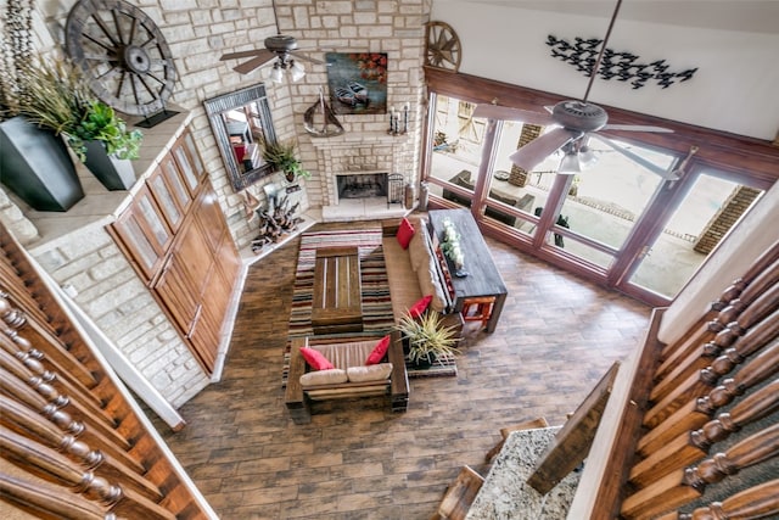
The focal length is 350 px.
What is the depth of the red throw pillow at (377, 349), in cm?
353.4
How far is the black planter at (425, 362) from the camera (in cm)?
409.8
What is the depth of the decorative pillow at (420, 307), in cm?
397.1
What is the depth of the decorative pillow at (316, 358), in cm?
347.7
